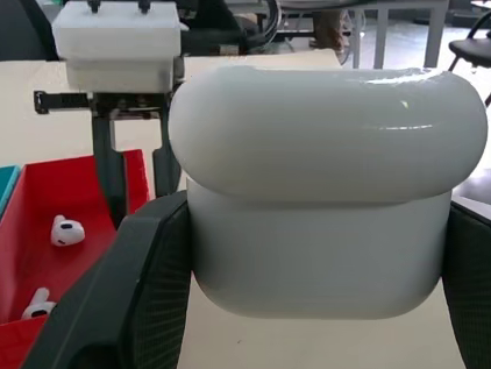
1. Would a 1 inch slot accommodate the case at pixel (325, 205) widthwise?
no
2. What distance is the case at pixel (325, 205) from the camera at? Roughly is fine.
The depth is 3 inches.
